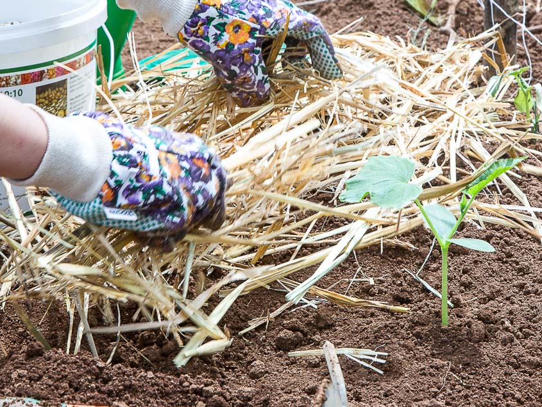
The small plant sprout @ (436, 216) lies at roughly 1.12 m from the camera.
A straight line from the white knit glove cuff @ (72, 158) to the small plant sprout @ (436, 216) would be 0.35 m long.
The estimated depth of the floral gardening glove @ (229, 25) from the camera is 1.26 m.
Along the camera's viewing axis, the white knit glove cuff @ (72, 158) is 0.99 m out.
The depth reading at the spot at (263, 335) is 1.11 m.
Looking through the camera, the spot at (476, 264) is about 1.20 m away.
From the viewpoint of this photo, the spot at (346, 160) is 1.33 m away.
